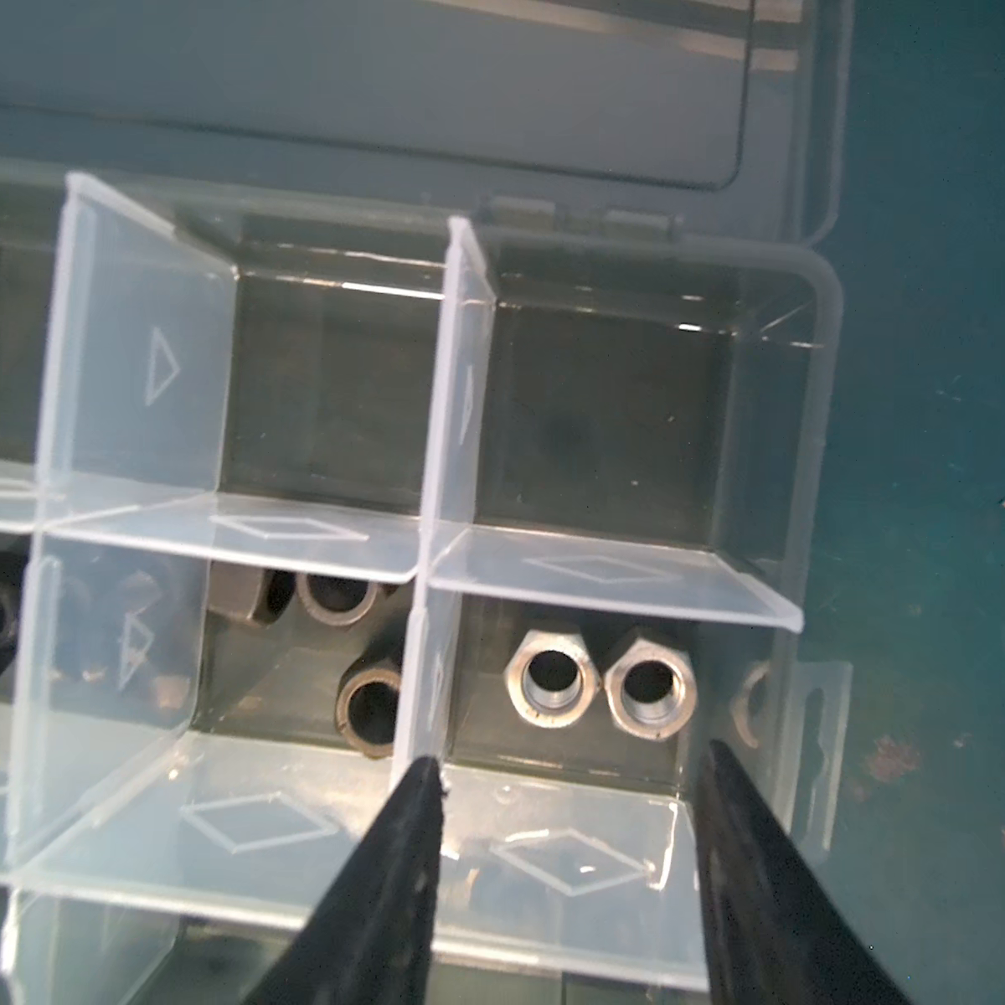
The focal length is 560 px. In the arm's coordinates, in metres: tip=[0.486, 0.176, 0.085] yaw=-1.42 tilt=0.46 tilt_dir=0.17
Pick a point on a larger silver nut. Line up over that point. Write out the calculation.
Larger silver nut: pixel (554, 682)
Going straight down, the gripper lands at: (562, 690)
Offset right in the picture ≈ -0.002 m
Offset up in the picture ≈ 0.000 m
Picture right, in the arm's axes = (cos(yaw), sin(yaw)) = (cos(-1.42), sin(-1.42)) = (0.150, -0.989)
Picture up, in the arm's axes = (-sin(yaw), cos(yaw)) = (0.989, 0.150)
Move = offset right * picture right + offset up * picture up = -0.002 * (0.150, -0.989) + 0.000 * (0.989, 0.150) = (0.000, 0.002) m
Goal = tip + move = (0.486, 0.176) + (0.000, 0.002) = (0.486, 0.178) m
Distance to move = sqrt(0.000^2 + 0.002^2) = 0.002 m
Lined up before the move (within 0.02 m)? 0.002 < 0.02, so yes
